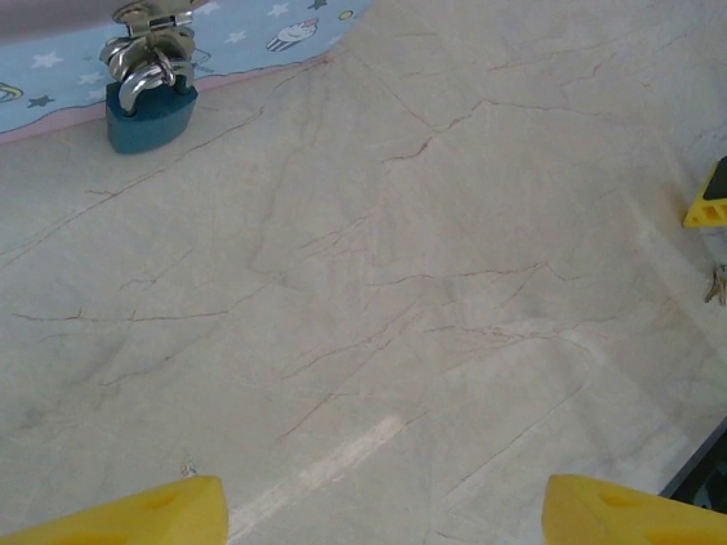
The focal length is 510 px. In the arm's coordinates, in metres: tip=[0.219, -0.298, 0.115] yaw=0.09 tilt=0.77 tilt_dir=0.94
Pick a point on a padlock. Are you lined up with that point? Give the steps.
Padlock: pixel (150, 98)
Spot straight below the gripper: (232, 436)
Error right in the picture ≈ -0.033 m
Error up in the picture ≈ 0.099 m
Picture right, in the arm's axes = (cos(yaw), sin(yaw)) = (cos(0.09), sin(0.09)) = (0.996, 0.090)
Picture up, in the arm's axes = (-sin(yaw), cos(yaw)) = (-0.090, 0.996)
Move = error right * picture right + error up * picture up = -0.033 * (0.996, 0.090) + 0.099 * (-0.090, 0.996) = (-0.042, 0.096) m
Goal = tip + move = (0.219, -0.298) + (-0.042, 0.096) = (0.177, -0.202) m
Distance to move = sqrt((-0.042)^2 + 0.096^2) = 0.105 m
Lined up (within 0.02 m)? 0.105 >= 0.02, so no
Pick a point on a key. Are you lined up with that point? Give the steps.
Key: pixel (717, 282)
Spot straight below the gripper: (232, 436)
Error right in the picture ≈ 0.330 m
Error up in the picture ≈ 0.076 m
Picture right, in the arm's axes = (cos(yaw), sin(yaw)) = (cos(0.09), sin(0.09)) = (0.996, 0.090)
Picture up, in the arm's axes = (-sin(yaw), cos(yaw)) = (-0.090, 0.996)
Move = error right * picture right + error up * picture up = 0.330 * (0.996, 0.090) + 0.076 * (-0.090, 0.996) = (0.322, 0.105) m
Goal = tip + move = (0.219, -0.298) + (0.322, 0.105) = (0.541, -0.193) m
Distance to move = sqrt(0.322^2 + 0.105^2) = 0.339 m
Lined up (within 0.02 m)? 0.339 >= 0.02, so no
